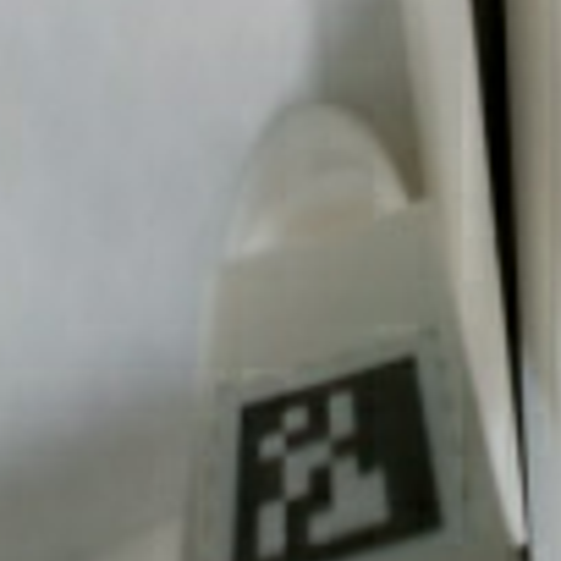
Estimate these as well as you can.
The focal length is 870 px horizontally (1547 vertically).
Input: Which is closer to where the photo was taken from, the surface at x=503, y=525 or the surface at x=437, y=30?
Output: the surface at x=503, y=525
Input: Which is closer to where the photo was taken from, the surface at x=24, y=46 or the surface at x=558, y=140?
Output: the surface at x=558, y=140
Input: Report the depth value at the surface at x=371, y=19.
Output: 150mm
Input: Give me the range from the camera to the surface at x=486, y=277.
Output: 138mm
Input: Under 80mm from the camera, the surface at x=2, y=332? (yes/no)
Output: no
